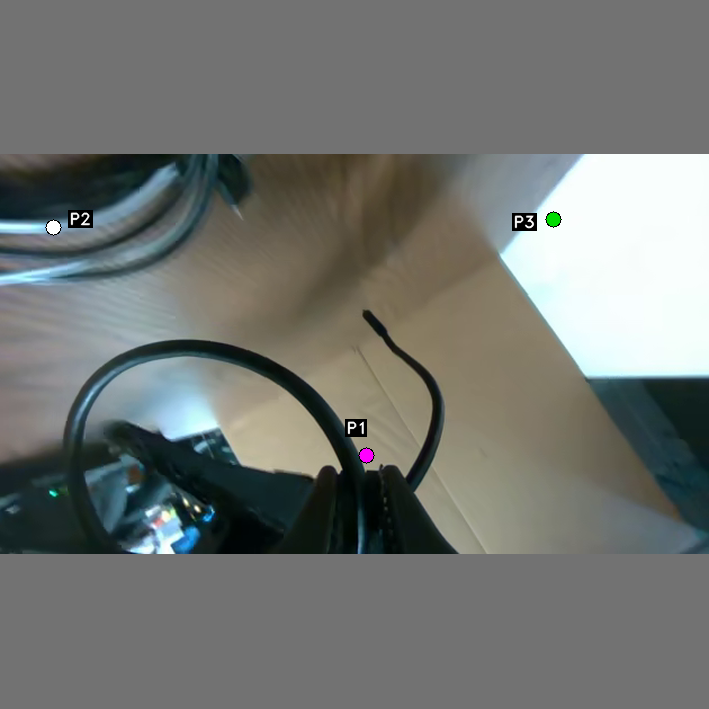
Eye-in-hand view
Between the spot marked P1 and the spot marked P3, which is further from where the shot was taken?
the spot marked P1
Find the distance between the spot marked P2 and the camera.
0.14 m
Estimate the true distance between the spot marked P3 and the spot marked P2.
0.70 m
